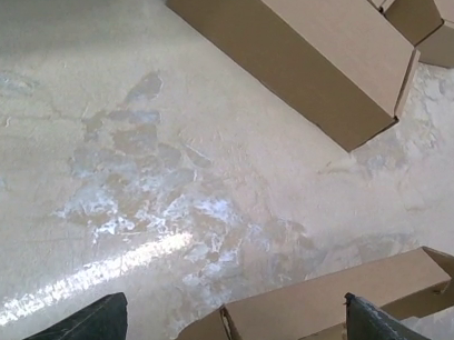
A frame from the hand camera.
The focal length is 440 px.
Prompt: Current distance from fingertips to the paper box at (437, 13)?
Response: 384 mm.

